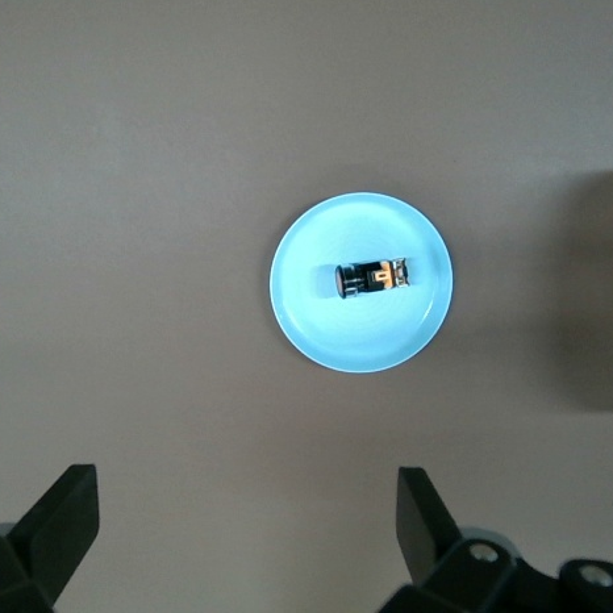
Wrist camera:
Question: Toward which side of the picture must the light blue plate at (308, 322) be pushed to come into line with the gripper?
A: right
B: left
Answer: B

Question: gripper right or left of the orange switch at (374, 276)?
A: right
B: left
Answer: B

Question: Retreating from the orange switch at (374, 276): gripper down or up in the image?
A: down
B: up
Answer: A

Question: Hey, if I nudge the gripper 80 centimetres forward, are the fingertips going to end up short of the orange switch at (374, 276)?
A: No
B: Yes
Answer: A

